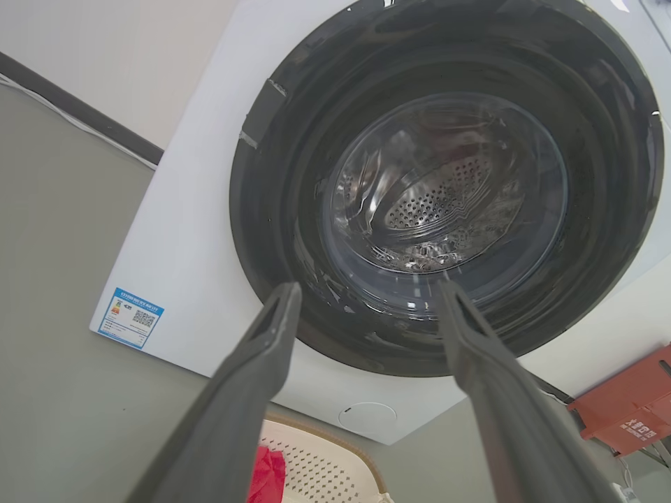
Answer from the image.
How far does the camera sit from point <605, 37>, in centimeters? 26.2 centimeters.
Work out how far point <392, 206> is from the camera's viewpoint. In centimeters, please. 43.4 centimeters, roughly.
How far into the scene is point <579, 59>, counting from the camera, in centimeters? Its depth is about 27.5 centimeters.
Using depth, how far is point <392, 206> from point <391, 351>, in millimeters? I get 206 millimeters.
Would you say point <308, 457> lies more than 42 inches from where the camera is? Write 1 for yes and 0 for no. 0
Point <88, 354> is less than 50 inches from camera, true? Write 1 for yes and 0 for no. 1
